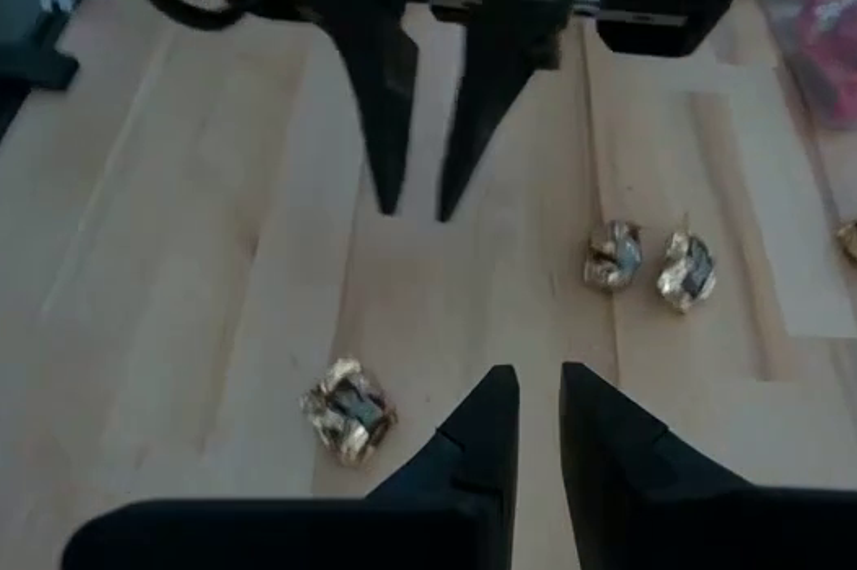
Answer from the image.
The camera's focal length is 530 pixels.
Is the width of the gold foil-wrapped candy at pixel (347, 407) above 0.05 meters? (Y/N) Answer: N
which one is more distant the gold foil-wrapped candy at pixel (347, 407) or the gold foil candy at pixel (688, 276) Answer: gold foil candy
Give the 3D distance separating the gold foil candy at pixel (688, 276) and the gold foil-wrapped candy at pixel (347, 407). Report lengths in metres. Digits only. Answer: 0.174
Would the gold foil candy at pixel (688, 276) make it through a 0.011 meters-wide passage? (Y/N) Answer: N
